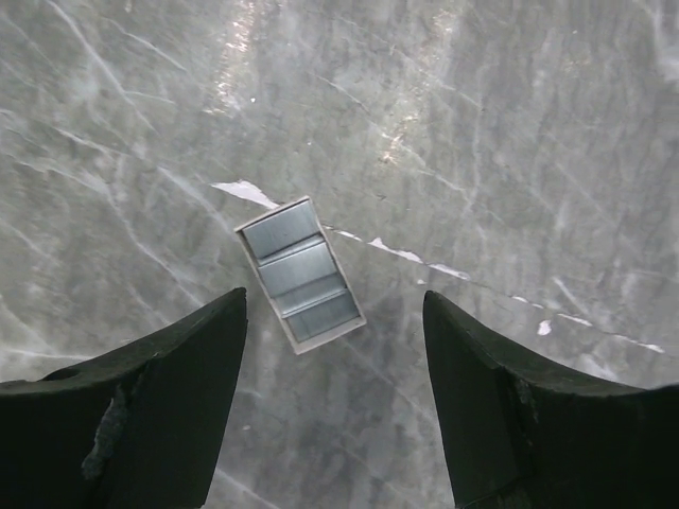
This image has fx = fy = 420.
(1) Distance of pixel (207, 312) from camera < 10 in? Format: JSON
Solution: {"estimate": true}
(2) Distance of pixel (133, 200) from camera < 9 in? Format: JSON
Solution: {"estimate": true}
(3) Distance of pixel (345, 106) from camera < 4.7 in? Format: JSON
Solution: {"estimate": false}
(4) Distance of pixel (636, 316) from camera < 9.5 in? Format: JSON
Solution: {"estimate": true}
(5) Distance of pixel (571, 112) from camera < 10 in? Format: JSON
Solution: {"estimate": true}
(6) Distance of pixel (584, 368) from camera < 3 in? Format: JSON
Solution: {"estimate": false}
